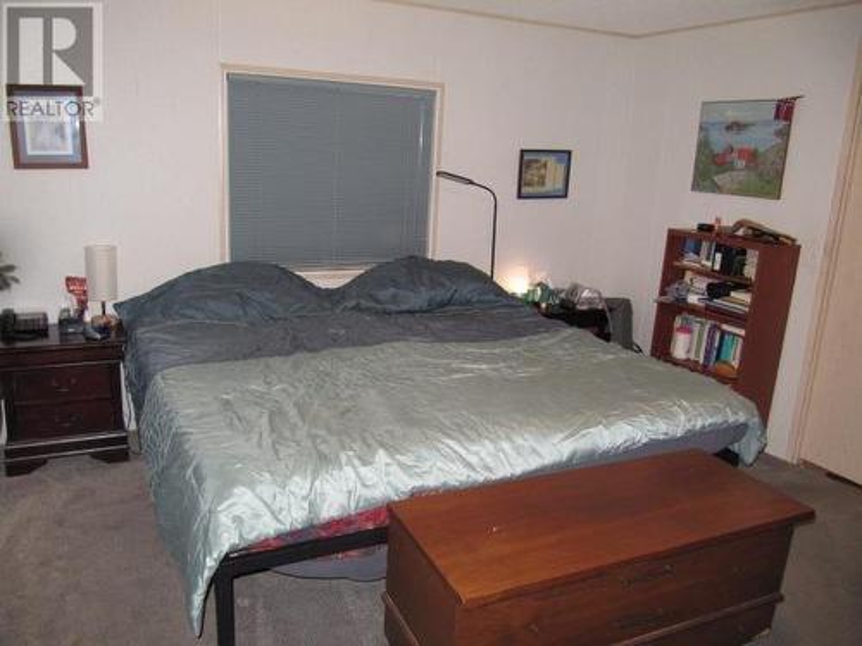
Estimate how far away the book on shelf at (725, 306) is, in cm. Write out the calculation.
Edge pixels: (707, 301), (748, 310)
Actual size ≈ 23.2 cm
Apparent size = √((748 − 707)² + (310 − 301)²) = 42 px
Focal length ≈ 700 px
Depth = focal length × actual size ÷ apparent size = 700 × 23.2 ÷ 42 = 386.7 cm
